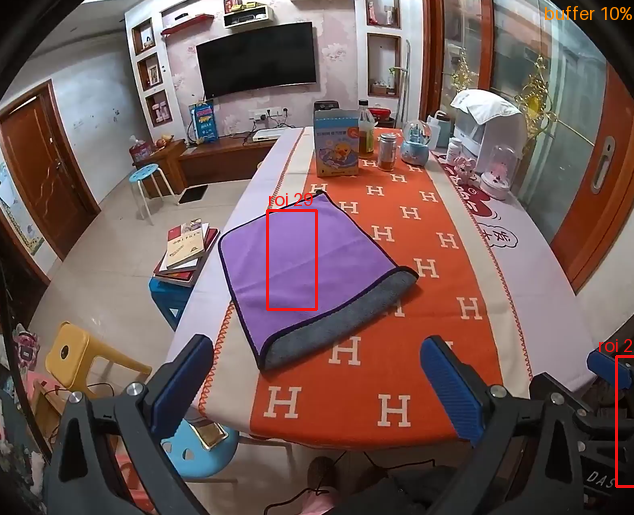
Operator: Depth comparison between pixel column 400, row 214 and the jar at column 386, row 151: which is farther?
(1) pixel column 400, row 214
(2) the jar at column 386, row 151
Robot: 2
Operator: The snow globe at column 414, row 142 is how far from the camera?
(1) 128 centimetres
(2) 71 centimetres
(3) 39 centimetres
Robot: 2
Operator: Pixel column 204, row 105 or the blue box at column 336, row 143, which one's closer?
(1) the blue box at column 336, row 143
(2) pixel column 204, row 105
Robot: 1
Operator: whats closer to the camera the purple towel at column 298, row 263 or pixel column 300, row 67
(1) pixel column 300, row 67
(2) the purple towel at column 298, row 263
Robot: 2
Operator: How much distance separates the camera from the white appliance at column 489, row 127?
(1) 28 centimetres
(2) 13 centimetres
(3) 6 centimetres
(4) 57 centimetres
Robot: 4
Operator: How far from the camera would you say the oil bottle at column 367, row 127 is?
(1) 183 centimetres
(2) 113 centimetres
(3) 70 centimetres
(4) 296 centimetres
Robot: 3
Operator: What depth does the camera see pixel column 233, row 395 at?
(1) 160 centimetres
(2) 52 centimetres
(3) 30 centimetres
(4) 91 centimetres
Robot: 3
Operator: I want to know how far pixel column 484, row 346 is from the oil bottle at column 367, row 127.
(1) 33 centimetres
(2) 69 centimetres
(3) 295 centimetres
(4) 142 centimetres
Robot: 2
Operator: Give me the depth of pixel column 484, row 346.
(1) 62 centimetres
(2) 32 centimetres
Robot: 2
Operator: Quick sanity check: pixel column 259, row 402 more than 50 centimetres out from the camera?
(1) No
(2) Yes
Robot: 1
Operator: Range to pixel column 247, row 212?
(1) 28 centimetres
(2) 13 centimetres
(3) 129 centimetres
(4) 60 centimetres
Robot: 4
